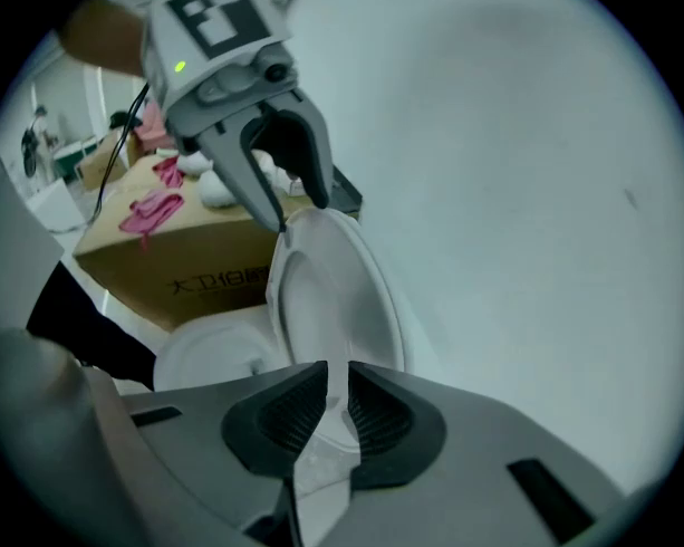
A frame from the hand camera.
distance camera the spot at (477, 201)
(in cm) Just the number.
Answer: 22.3
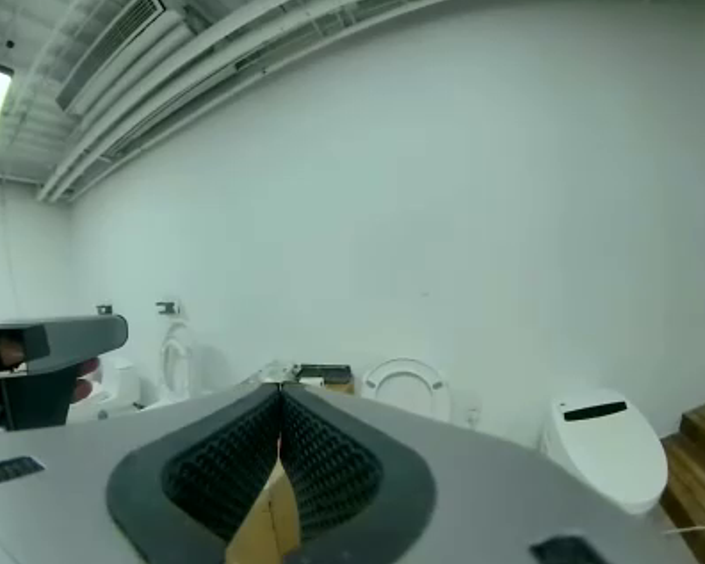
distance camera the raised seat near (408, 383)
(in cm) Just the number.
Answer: 116.0
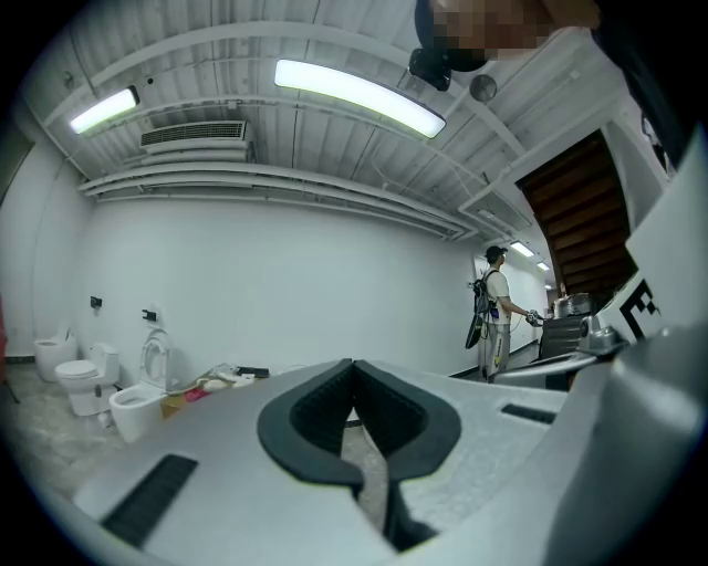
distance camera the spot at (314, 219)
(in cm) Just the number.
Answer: 199.4
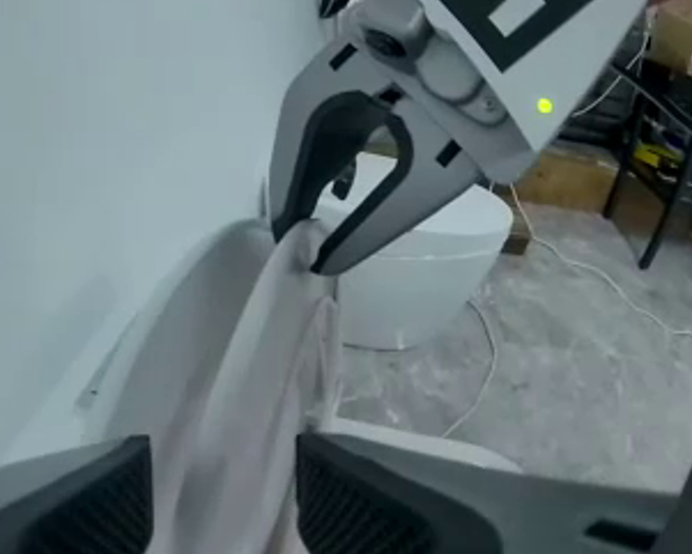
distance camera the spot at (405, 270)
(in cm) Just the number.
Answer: 91.5
